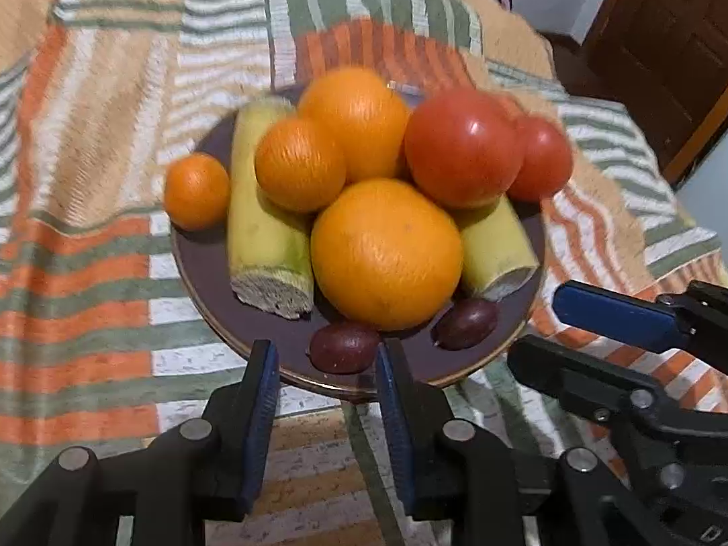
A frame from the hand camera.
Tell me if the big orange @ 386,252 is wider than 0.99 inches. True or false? true
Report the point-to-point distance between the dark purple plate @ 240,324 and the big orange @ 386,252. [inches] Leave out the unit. 2.6
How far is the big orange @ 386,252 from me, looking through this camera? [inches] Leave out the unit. 5.9
